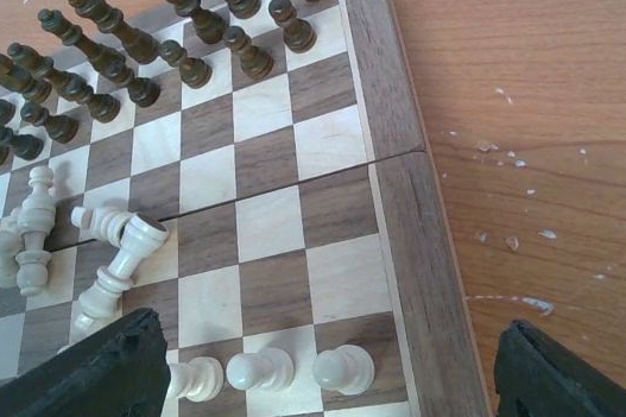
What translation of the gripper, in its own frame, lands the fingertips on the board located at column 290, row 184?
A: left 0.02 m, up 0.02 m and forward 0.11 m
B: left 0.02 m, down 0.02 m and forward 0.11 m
B
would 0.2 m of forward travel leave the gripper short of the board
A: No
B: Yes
A
